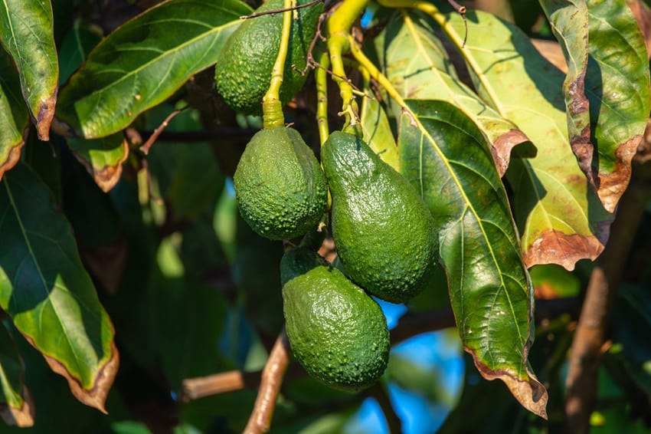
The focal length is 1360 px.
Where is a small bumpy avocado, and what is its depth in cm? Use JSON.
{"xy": [377, 221], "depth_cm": 75.5}
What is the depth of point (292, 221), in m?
0.743
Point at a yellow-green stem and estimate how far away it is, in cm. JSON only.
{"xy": [322, 97], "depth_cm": 80.4}
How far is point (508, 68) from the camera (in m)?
0.904
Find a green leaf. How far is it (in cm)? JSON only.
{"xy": [474, 243], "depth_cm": 81.7}
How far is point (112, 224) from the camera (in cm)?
108.2
